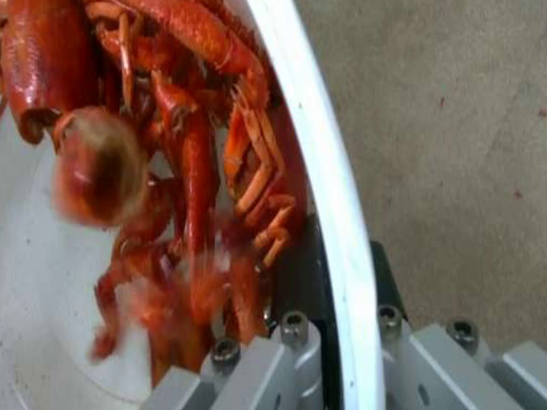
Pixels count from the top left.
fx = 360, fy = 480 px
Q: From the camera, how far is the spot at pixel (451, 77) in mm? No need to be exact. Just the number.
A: 641
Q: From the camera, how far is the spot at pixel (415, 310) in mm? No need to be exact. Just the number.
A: 700
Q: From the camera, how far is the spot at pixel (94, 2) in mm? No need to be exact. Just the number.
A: 135
